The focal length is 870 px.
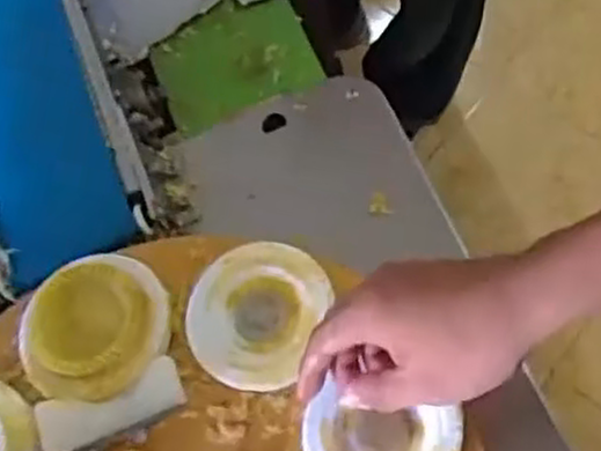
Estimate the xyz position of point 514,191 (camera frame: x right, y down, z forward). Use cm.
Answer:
(38.3, -6.1, 152.2)

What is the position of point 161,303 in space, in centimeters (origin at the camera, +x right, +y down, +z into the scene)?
(-9.3, 5.2, 62.1)

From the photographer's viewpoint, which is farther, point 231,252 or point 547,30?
point 547,30

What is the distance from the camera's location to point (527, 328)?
441 mm

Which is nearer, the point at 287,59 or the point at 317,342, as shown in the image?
the point at 317,342

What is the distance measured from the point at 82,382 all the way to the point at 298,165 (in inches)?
9.28

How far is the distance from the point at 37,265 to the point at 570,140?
3.638ft

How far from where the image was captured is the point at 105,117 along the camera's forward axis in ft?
2.30

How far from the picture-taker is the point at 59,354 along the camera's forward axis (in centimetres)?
60.3

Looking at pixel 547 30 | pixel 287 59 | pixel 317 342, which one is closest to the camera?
pixel 317 342

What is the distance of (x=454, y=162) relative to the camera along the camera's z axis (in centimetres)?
158.5

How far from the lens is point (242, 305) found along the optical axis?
61.3 centimetres

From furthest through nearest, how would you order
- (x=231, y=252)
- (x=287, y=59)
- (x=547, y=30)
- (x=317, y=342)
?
(x=547, y=30)
(x=287, y=59)
(x=231, y=252)
(x=317, y=342)

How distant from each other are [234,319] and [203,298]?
1.00 inches

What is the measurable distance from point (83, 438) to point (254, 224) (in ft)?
0.72

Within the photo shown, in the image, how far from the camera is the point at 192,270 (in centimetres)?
64.0

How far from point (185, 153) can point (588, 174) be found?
986mm

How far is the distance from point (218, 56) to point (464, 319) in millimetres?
449

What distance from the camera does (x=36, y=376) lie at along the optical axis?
607 millimetres

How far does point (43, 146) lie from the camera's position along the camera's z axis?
0.75 m

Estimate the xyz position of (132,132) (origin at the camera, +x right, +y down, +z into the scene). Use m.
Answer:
(-0.129, -0.074, 0.701)

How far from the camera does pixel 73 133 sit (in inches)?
29.95
